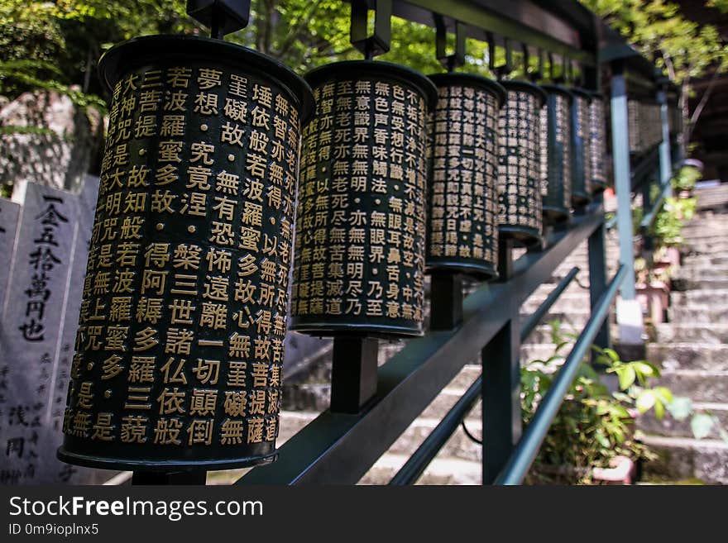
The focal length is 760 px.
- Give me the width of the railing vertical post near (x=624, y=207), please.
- 6 centimeters
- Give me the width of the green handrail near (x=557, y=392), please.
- Probably around 4 centimeters.
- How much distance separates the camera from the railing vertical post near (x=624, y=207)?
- Its depth is about 357 centimeters.
